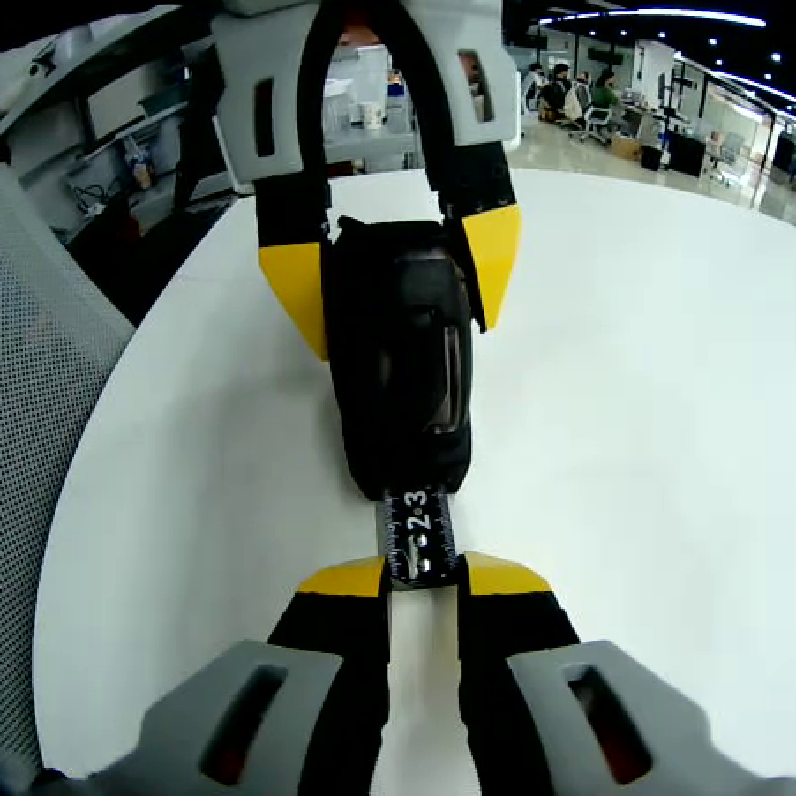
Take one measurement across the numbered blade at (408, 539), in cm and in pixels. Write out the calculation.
True span: about 2.2 cm
Edge pixels: (385, 543), (450, 532)
Apparent span = sqrt((450 - 385)^2 + (543 - 532)^2) = 66 px
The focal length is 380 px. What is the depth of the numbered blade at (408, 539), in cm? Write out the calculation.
Depth = focal length * true span / apparent span = 380 * 2.2 / 66 = 12.7 cm
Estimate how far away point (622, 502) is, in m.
0.133
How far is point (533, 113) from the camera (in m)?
3.617
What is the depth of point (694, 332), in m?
0.202
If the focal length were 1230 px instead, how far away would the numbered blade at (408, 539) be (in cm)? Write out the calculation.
Depth = focal length * true span / apparent span = 1230 * 2.2 / 66 = 41.0 cm
